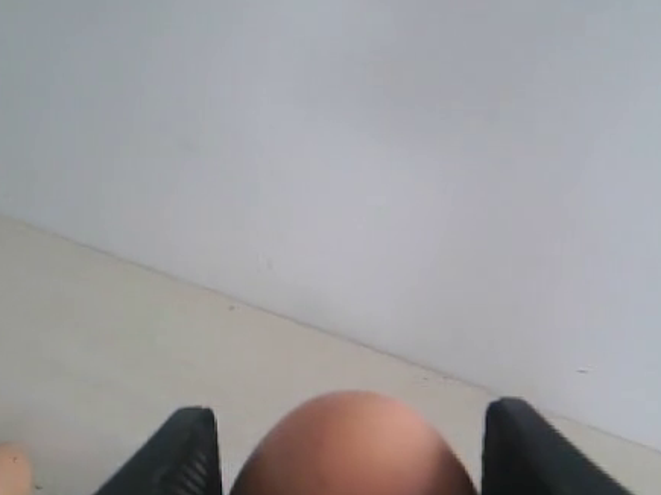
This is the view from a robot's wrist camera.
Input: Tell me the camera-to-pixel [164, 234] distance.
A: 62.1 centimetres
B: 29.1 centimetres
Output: A
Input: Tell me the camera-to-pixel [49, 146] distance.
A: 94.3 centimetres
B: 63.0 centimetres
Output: B
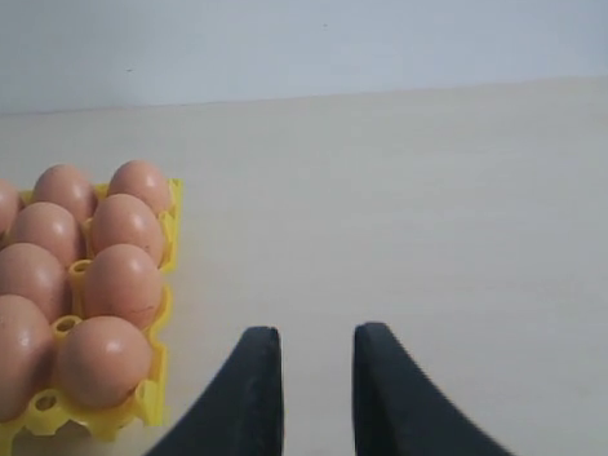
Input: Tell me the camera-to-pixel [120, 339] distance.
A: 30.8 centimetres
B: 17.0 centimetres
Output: A
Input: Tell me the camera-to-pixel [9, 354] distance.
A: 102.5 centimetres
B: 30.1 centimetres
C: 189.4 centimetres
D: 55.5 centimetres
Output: B
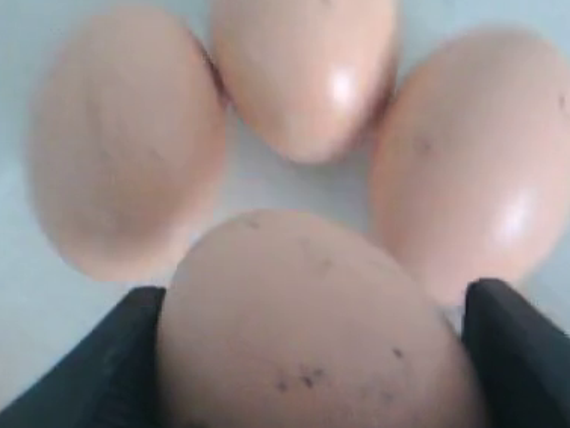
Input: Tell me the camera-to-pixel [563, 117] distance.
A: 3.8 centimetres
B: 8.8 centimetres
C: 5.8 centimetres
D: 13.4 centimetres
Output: D
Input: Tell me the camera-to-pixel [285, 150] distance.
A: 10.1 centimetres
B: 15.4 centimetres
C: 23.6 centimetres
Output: B
